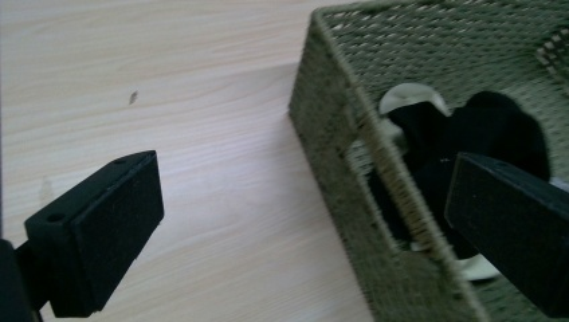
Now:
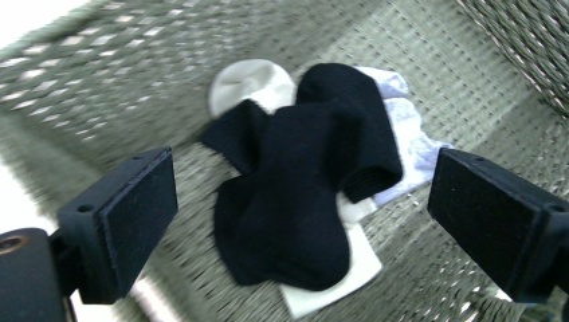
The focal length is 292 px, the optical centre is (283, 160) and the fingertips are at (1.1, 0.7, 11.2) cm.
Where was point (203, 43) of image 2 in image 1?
[397, 59]
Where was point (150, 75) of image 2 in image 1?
[362, 67]
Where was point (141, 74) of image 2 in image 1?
[360, 62]
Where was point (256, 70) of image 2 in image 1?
[421, 92]
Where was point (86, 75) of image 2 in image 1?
[346, 43]
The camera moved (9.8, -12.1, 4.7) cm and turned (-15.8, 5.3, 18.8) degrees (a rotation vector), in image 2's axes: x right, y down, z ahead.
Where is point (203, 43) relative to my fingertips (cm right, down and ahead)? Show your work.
Match in image 1: (397, 59)
Lens distortion: small
Without the rotation = (397, 59) rotated by (15.8, -5.3, -18.8) degrees = (326, -71)
Shift in x = 326 - 203 = 123 px
Pixels from centre = 326 - 283 = 43 px
Depth = (focal length · move right - pixels from centre · move ahead) / shift = (292 · 9.8 - 43 · 4.7) / 123 = (2861.6 - 202.1) / 123 = 2659.5 / 123 = 21.6 cm
Right of the camera = (x - centre x) · depth / focal length = (203 - 283) · 21.6 / 292 = -5.9 cm
Down from the camera = (y - centre y) · depth / focal length = (43 - 160) · 21.6 / 292 = -8.7 cm
From the fingertips = (right, down, depth) - fingertips = (-5.9, -8.7, 21.6) - (1.1, 0.7, 11.2) = (-7.0, -9.4, 10.4) cm
Would the fingertips close on that exact spot? no
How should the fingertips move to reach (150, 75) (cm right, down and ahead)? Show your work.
Match in image 1: (362, 67)
Lens distortion: small
Without the rotation = (362, 67) rotated by (15.8, -5.3, -18.8) degrees = (291, -49)
Shift in x = 291 - 150 = 141 px
Pixels from centre = 291 - 283 = 8 px
Depth = (focal length · move right - pixels from centre · move ahead) / shift = (292 · 9.8 - 8 · 4.7) / 141 = (2861.6 - 37.6) / 141 = 2824 / 141 = 20.0 cm
Right of the camera = (x - centre x) · depth / focal length = (150 - 283) · 20.0 / 292 = -9.1 cm
Down from the camera = (y - centre y) · depth / focal length = (75 - 160) · 20.0 / 292 = -5.8 cm
From the fingertips = (right, down, depth) - fingertips = (-9.1, -5.8, 20.0) - (1.1, 0.7, 11.2) = (-10.2, -6.5, 8.8) cm
Would the fingertips close on that exact spot? no
